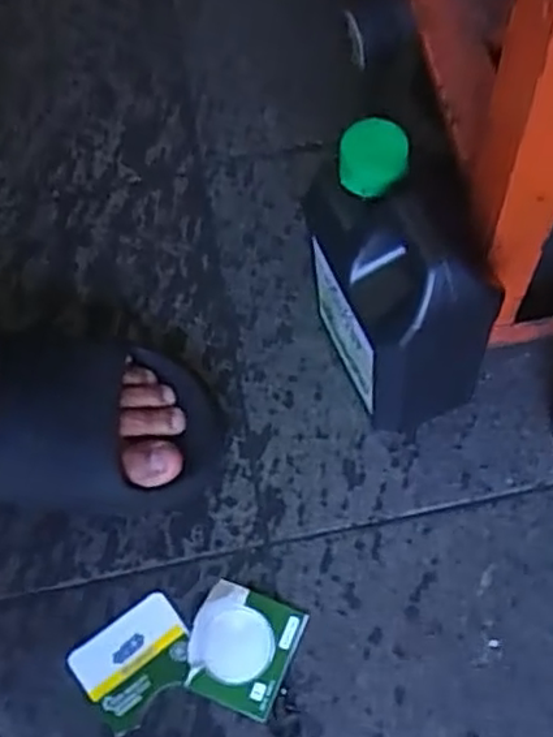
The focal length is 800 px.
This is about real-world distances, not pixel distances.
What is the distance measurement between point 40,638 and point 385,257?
31.4 centimetres

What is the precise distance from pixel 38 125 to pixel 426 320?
0.417 meters

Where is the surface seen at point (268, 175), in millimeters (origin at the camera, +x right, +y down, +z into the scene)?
(-4, -145, 627)

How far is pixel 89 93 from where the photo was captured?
0.685 m

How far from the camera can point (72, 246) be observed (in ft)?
2.018

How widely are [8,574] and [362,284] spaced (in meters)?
0.293

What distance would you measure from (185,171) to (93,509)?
0.268 metres

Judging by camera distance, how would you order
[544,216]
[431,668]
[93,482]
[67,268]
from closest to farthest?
[544,216] < [431,668] < [93,482] < [67,268]

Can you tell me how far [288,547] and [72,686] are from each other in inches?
6.08

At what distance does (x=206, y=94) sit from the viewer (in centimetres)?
64.8

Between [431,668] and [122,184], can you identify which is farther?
[122,184]

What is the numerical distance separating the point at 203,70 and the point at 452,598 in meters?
0.447

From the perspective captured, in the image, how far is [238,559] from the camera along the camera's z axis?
0.504 metres

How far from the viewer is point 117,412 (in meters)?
0.517

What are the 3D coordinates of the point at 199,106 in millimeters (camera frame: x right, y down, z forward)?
(-58, -203, 652)

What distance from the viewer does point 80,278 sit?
60.4 cm

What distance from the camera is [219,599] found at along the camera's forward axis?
1.608 feet

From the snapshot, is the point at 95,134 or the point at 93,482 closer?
the point at 93,482

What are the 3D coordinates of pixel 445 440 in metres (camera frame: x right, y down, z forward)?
(0.112, 0.049, 0.521)

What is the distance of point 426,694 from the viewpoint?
455 mm

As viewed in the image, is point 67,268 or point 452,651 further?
point 67,268

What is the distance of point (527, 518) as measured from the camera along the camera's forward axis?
49.4 centimetres

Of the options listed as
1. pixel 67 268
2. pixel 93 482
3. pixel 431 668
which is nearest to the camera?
pixel 431 668
